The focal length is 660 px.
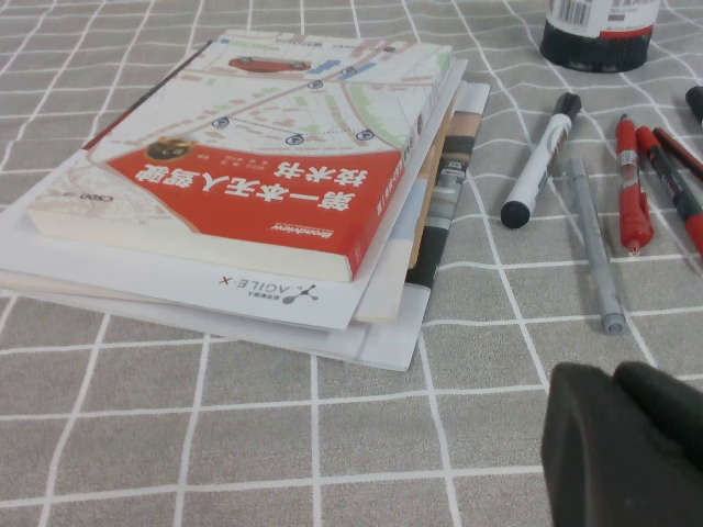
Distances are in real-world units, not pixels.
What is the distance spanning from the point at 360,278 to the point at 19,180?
247 mm

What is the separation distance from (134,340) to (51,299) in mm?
55

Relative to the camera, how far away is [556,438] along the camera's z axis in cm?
10.9

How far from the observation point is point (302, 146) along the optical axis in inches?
14.67

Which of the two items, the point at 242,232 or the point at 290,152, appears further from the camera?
the point at 290,152

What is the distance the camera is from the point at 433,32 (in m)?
0.582

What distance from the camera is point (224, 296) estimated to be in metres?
0.301

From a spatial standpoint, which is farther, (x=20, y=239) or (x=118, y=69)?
(x=118, y=69)

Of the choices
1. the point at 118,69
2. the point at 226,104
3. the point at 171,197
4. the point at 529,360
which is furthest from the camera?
the point at 118,69

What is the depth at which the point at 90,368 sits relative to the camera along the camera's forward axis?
29.6cm

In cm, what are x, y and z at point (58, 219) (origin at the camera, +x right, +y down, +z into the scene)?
(-14.2, -2.6, 33.3)

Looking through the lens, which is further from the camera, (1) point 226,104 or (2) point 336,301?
(1) point 226,104

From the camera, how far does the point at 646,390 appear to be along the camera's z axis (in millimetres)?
101

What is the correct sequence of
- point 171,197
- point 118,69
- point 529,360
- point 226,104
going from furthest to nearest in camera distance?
point 118,69 → point 226,104 → point 171,197 → point 529,360

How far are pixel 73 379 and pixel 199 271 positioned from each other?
72 mm

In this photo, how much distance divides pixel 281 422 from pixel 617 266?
187mm

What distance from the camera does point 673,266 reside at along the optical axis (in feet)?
1.097

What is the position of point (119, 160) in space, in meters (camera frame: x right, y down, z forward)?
(-0.124, -0.061, 0.368)

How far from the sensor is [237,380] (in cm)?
28.7

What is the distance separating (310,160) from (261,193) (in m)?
0.039

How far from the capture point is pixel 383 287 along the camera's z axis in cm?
30.4

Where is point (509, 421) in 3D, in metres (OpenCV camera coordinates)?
(0.065, 0.059, 0.266)

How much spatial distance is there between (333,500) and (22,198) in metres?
0.260
